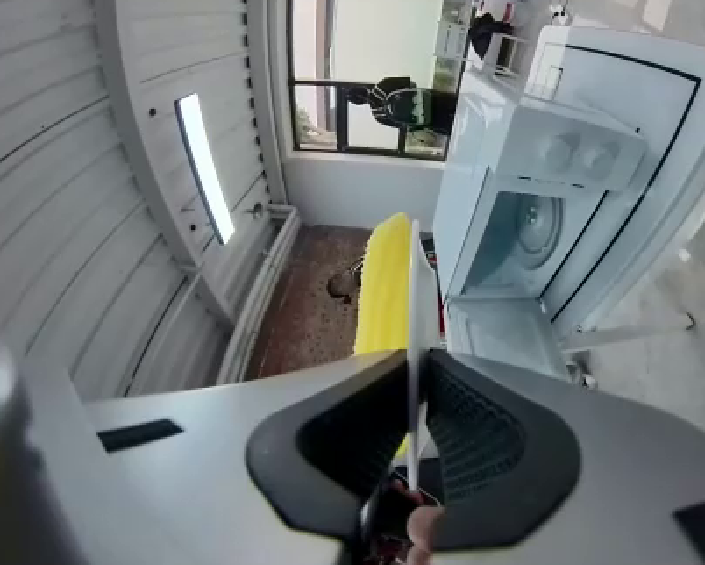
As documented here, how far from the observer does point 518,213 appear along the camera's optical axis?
0.585 metres

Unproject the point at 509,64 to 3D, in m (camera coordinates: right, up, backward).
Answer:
(1.483, 2.183, -1.757)

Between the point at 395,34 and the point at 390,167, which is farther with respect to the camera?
the point at 390,167

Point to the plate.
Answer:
(414, 288)

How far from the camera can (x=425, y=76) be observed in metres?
2.488

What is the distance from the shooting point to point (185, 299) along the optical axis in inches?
81.45

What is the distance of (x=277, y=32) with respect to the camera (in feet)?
7.332

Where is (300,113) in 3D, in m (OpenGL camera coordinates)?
(-0.805, 2.211, -3.179)

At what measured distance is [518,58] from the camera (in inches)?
63.00

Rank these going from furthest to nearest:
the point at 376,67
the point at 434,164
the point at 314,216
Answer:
the point at 314,216
the point at 434,164
the point at 376,67

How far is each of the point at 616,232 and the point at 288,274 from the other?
365.4 cm

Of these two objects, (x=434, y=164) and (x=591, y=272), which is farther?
(x=434, y=164)

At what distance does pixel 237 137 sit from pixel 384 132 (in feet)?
6.105

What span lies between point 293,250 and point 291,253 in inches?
2.51

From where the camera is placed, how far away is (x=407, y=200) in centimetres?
360.6

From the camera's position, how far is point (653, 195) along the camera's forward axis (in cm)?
21.5

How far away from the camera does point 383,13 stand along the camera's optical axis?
2.021 metres

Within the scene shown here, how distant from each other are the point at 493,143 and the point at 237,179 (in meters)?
3.218
